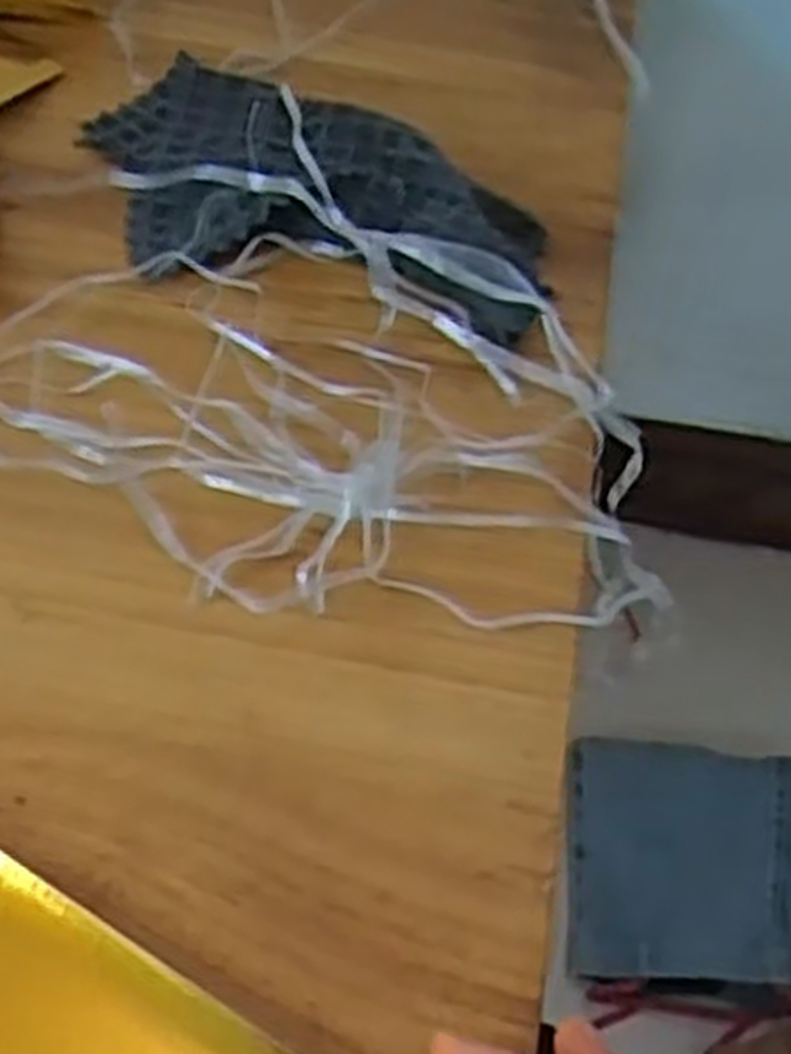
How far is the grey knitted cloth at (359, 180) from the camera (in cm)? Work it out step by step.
Edge pixels: (77, 143), (546, 236)
Real size ~ 20.0 cm
Size in pixels = sqrt((546 - 77)**2 + (236 - 143)**2) = 478 px
Focal length ~ 1310 px
Distance from the camera = focal length * real size / size in pixels = 1310 * 20.0 / 478 = 54.8 cm
